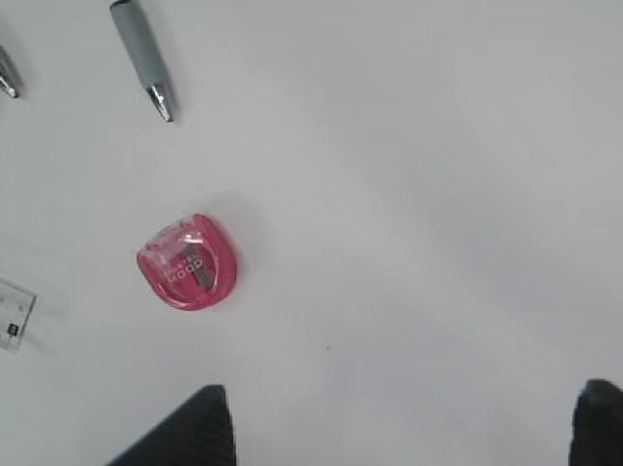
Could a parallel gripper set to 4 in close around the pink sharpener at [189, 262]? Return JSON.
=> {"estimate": true}
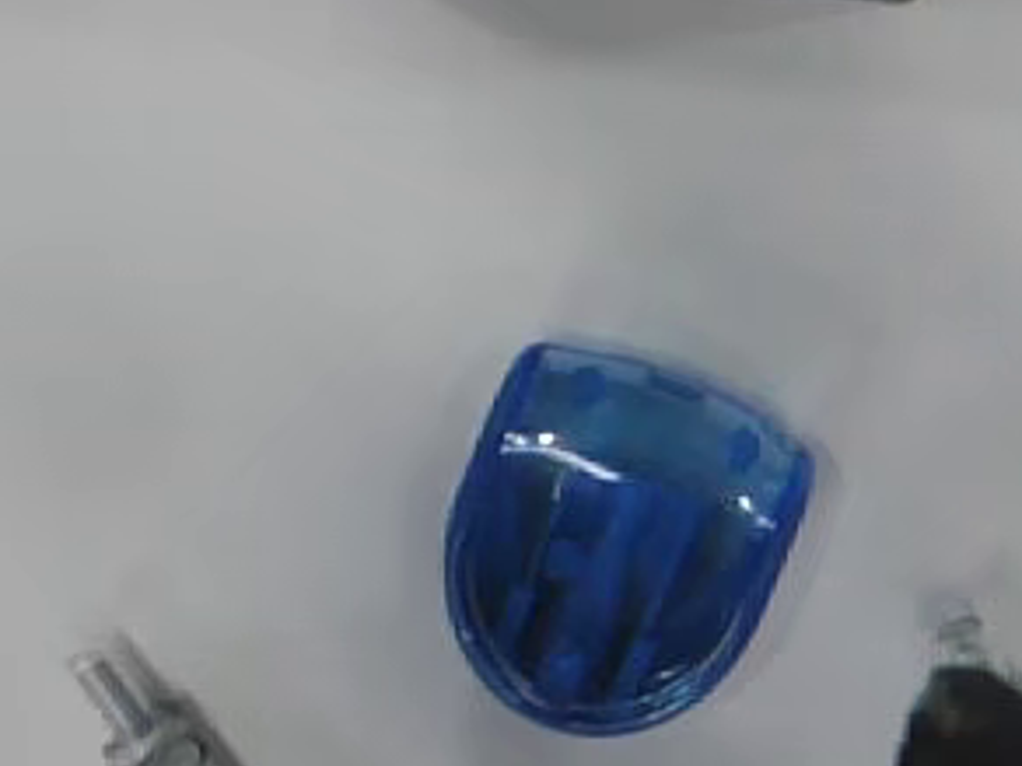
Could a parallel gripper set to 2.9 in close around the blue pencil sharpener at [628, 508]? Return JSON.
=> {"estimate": true}
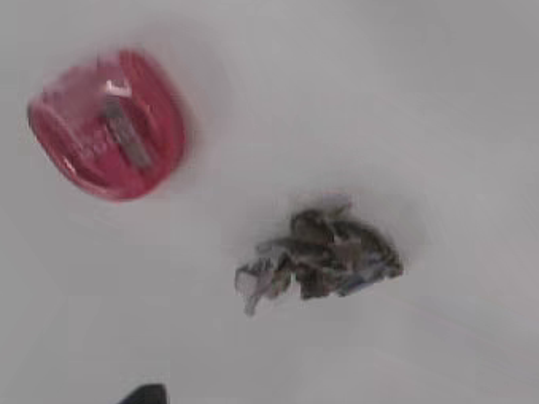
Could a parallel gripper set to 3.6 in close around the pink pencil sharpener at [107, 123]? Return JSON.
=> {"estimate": true}
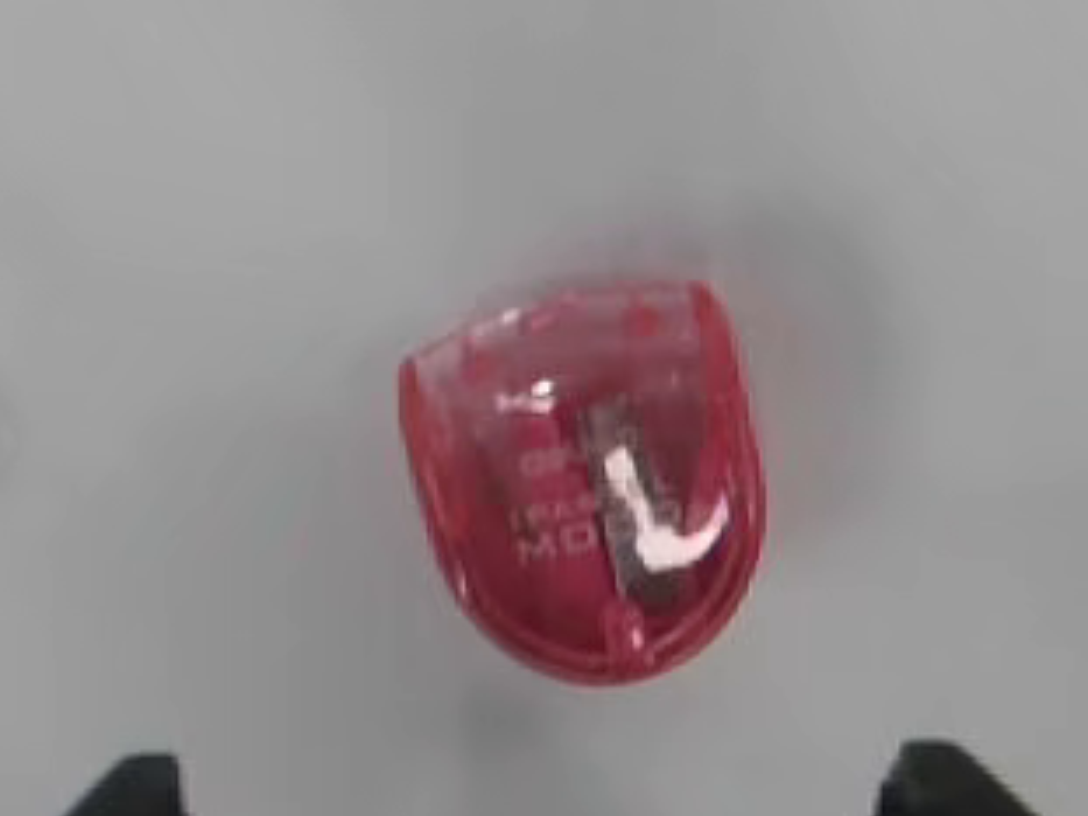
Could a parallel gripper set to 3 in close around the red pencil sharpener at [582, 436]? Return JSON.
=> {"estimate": true}
